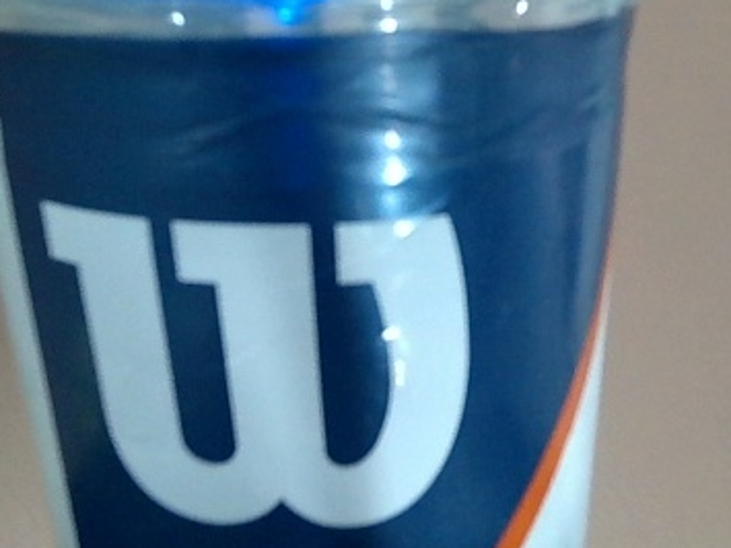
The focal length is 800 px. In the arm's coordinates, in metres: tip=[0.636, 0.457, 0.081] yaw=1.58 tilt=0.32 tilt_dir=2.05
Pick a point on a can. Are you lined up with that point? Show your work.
Can: pixel (320, 349)
Spot straight below the gripper: (294, 434)
Offset right in the picture ≈ -0.022 m, after correcting for the viewing angle (in raw pixels, the point is right of the landing spot)
Offset up in the picture ≈ 0.045 m
Picture right, in the arm's axes = (cos(yaw), sin(yaw)) = (cos(1.58), sin(1.58)) = (-0.009, 1.000)
Picture up, in the arm's axes = (-sin(yaw), cos(yaw)) = (-1.000, -0.009)
Move = offset right × picture right + offset up × picture up = -0.022 × (-0.009, 1.000) + 0.045 × (-1.000, -0.009) = (-0.045, -0.022) m
New position = tip + move = (0.636, 0.457) + (-0.045, -0.022) = (0.591, 0.435) m
Length of the move = √((-0.045)² + (-0.022)²) = 0.050 m
Lined up (within 0.02 m)? 0.050 ≥ 0.02, so no
